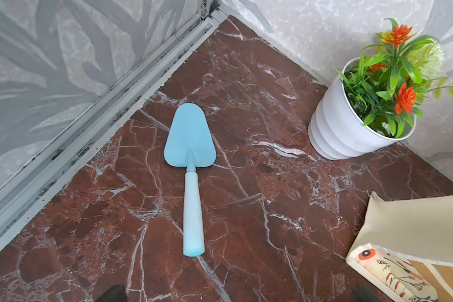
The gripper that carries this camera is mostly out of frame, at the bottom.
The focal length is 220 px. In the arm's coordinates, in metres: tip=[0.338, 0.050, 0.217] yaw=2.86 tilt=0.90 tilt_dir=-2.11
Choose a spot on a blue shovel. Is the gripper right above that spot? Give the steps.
Blue shovel: pixel (191, 168)
Going straight down, the gripper lands at: (190, 280)
Error right in the picture: about -0.012 m
Error up in the picture: about 0.135 m
Picture right, in the arm's axes = (cos(yaw), sin(yaw)) = (cos(2.86), sin(2.86)) = (-0.961, 0.278)
Picture up, in the arm's axes = (-sin(yaw), cos(yaw)) = (-0.278, -0.961)
Move = error right * picture right + error up * picture up = -0.012 * (-0.961, 0.278) + 0.135 * (-0.278, -0.961) = (-0.026, -0.133) m
Goal = tip + move = (0.338, 0.050) + (-0.026, -0.133) = (0.312, -0.083) m
Length of the move = sqrt((-0.026)^2 + (-0.133)^2) = 0.136 m
Lined up (within 0.02 m)? 0.136 >= 0.02, so no
